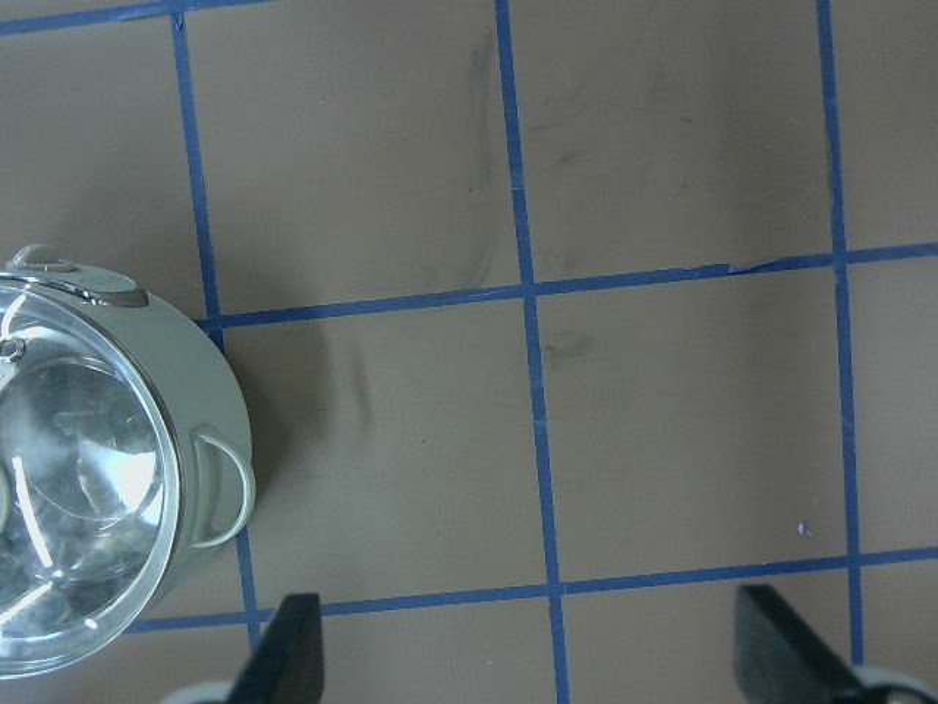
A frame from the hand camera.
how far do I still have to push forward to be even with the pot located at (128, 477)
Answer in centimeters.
32.4 cm
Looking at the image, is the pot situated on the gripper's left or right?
left
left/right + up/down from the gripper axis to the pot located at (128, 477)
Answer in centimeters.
left by 26.1 cm; down by 6.2 cm
